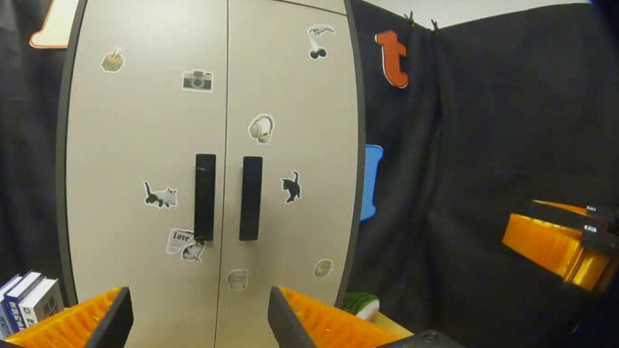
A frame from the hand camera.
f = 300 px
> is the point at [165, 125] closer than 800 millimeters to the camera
yep
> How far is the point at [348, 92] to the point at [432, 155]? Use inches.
approximately 34.0 inches
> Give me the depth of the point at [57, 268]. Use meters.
approximately 0.563 meters
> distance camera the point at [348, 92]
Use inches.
approximately 20.9 inches
